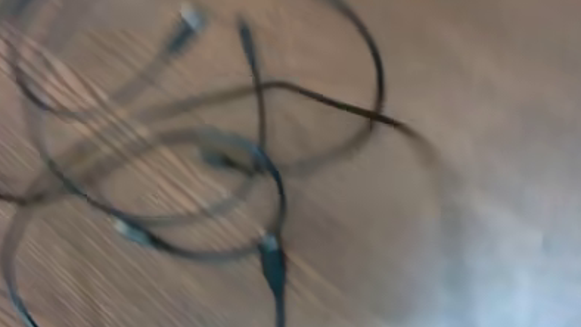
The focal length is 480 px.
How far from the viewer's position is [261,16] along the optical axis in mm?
415

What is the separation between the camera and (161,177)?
40.1cm

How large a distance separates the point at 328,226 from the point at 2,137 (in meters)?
0.288

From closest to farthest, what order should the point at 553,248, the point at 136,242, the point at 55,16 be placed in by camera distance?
the point at 553,248, the point at 136,242, the point at 55,16

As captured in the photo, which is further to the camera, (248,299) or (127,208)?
(127,208)

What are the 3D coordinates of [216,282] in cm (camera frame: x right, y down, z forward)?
(-5.7, 9.2, 37.4)

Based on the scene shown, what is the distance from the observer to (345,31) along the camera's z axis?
1.305 feet

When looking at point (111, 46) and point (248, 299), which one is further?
point (111, 46)

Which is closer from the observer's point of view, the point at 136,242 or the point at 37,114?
the point at 136,242

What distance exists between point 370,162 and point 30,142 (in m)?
0.286

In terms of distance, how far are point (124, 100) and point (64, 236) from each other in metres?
0.121

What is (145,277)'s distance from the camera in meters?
0.386

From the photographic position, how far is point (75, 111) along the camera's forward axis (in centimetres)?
42.9

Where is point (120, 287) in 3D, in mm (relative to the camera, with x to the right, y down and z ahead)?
(-133, 99, 388)

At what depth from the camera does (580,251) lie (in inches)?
12.83

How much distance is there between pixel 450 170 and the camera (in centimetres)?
35.7

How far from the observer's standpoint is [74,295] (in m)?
0.394

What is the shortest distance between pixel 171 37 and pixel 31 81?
12.7 centimetres

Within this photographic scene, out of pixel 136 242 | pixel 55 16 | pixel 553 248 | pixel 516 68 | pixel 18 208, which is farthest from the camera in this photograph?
pixel 55 16

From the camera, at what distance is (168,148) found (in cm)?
40.6

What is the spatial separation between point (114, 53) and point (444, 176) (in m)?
0.294

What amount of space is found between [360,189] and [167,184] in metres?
0.155

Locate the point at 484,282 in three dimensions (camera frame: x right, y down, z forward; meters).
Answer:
(0.143, 0.088, 0.335)
